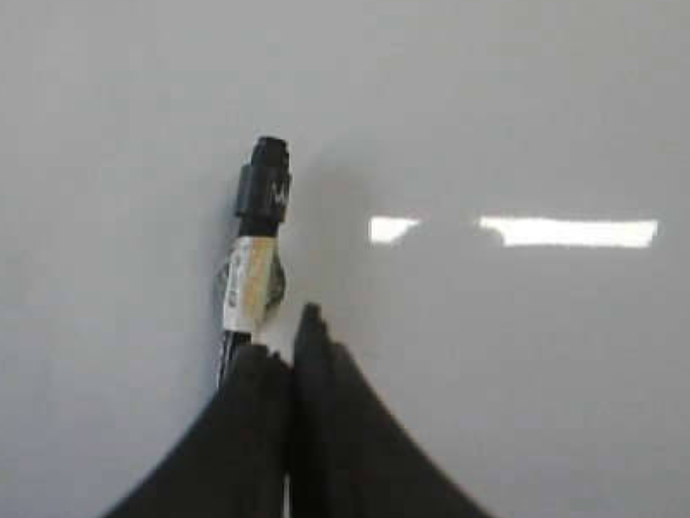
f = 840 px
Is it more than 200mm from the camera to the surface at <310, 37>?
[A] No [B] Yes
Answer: [B] Yes
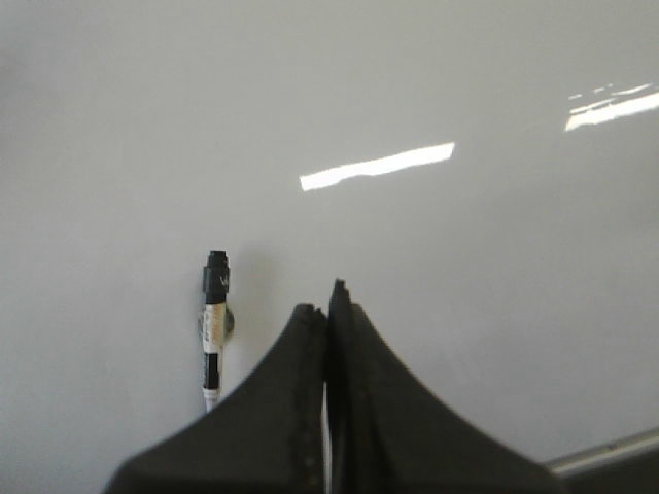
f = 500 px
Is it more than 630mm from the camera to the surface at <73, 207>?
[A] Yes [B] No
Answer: [B] No
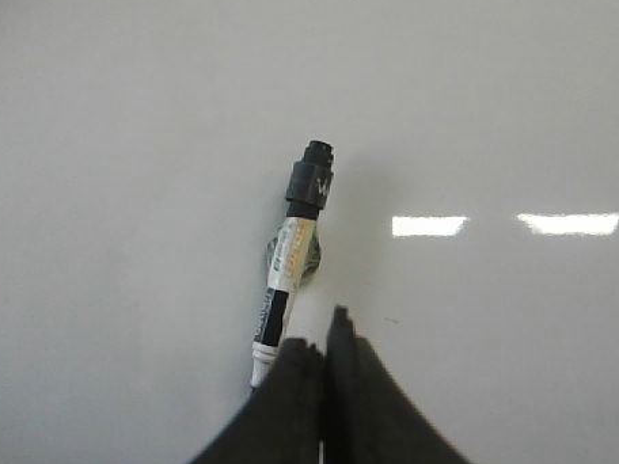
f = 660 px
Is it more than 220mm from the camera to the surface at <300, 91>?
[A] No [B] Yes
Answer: [B] Yes
